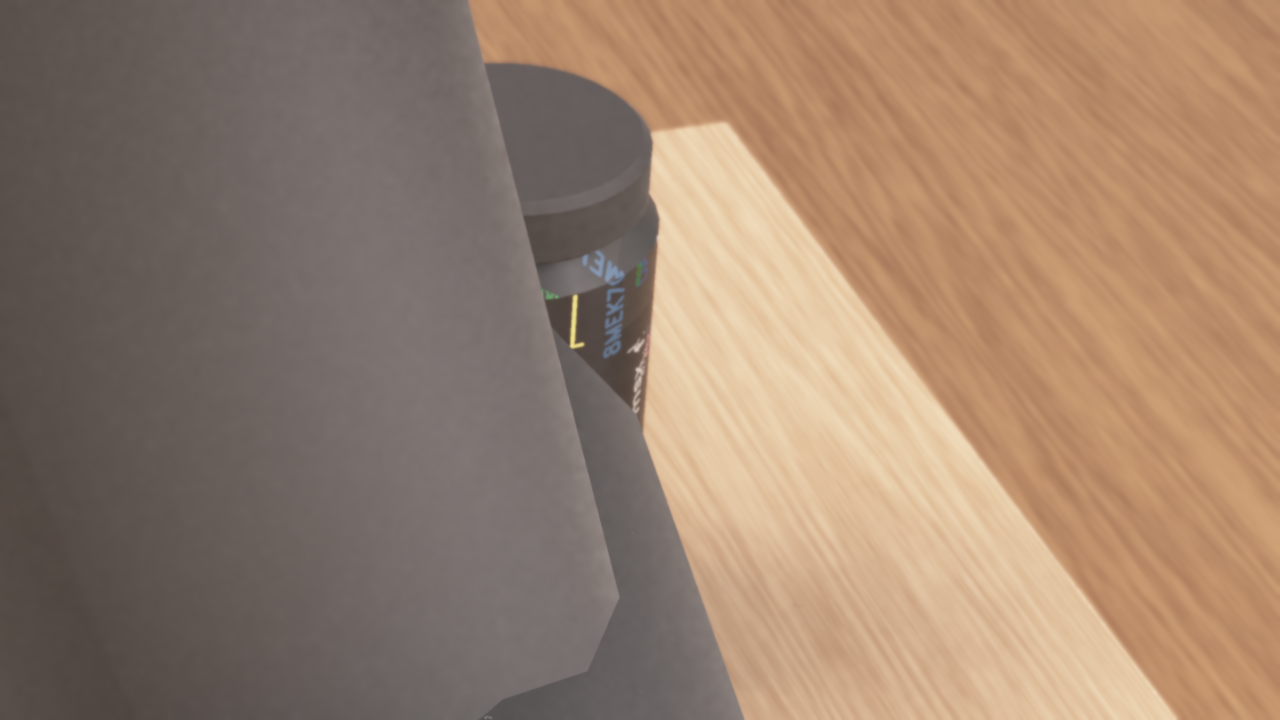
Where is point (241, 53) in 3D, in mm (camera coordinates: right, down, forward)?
(-39, -30, 286)

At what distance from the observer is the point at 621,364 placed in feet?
1.950

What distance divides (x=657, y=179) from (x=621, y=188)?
0.251 m

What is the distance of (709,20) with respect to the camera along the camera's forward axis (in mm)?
2397

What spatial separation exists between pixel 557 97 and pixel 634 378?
0.194ft

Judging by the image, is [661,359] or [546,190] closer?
[546,190]

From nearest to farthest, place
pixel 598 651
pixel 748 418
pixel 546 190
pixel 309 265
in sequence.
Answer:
pixel 309 265 → pixel 598 651 → pixel 546 190 → pixel 748 418

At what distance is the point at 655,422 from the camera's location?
28.69 inches

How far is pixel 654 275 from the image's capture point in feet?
1.963

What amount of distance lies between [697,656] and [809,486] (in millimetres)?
323

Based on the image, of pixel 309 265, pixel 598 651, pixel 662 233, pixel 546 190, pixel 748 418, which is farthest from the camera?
pixel 662 233

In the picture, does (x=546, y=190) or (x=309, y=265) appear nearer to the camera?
(x=309, y=265)

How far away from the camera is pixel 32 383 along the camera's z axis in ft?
0.984

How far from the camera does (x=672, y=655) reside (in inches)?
14.96

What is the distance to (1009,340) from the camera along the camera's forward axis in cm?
204.4

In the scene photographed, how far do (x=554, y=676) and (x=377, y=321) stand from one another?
6.4cm

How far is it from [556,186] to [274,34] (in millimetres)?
282

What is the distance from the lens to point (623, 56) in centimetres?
233.9

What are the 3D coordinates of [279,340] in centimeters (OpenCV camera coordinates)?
(-3.7, -0.2, 30.4)

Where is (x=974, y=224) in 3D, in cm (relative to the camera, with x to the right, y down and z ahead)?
(24.6, -10.0, 216.6)

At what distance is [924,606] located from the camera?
2.220 feet

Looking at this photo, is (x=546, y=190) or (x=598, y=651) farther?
(x=546, y=190)

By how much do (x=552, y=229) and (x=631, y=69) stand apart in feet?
5.801
